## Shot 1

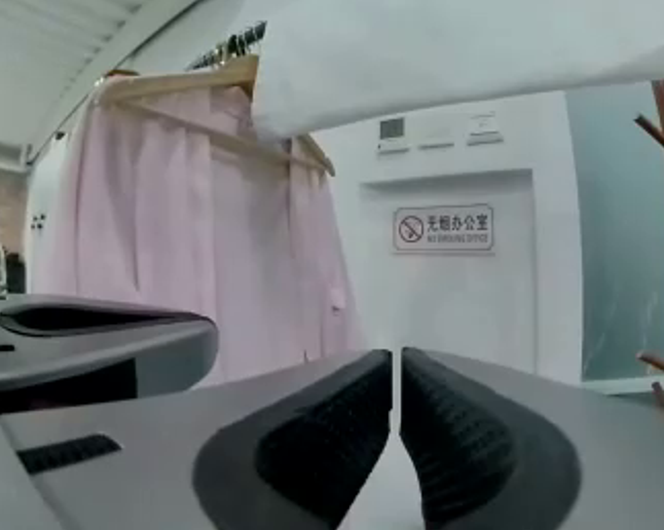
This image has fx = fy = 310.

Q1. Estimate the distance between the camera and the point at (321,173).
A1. 620 mm.

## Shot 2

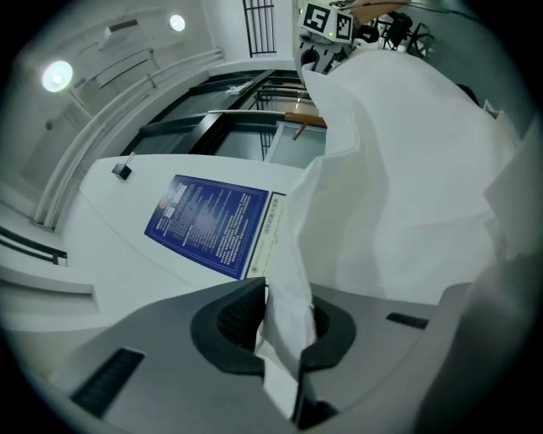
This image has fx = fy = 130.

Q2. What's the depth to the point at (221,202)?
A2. 437 mm.

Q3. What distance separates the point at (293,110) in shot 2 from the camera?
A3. 1290 mm.

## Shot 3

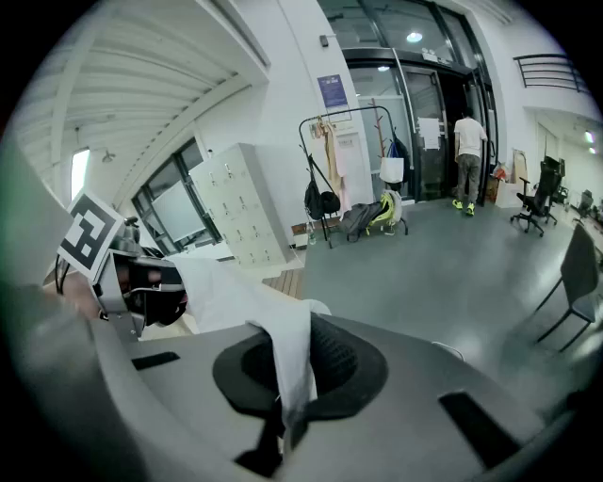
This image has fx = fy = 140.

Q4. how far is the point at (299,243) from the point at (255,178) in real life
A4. 1339 mm.

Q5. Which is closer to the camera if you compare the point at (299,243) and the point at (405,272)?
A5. The point at (405,272).

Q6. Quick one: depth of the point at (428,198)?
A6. 2268 mm.

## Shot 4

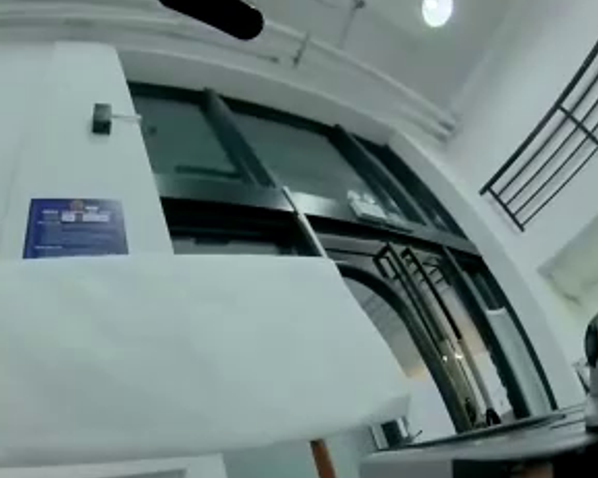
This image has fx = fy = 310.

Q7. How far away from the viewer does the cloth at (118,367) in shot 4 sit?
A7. 235 mm.

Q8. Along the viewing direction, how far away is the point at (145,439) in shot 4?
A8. 202 mm.

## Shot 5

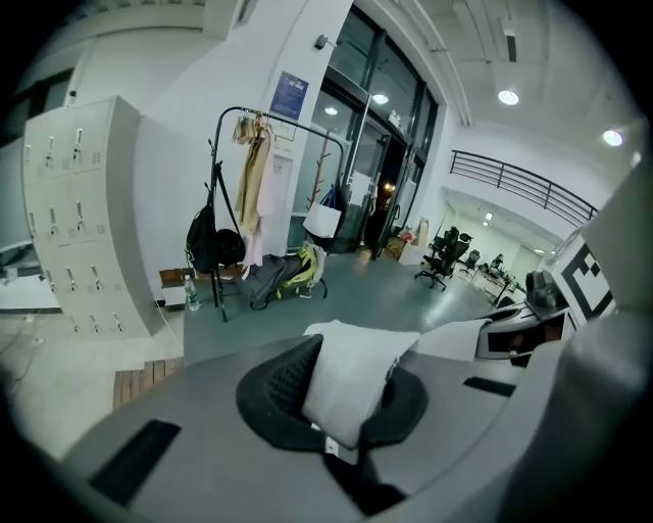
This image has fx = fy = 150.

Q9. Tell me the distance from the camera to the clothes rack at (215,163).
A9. 811 mm.

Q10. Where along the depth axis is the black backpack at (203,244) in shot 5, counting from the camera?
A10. 940 mm.

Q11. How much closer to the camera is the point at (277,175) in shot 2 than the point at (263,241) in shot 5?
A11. 1278 mm.

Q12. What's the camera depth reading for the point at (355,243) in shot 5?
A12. 3294 mm.

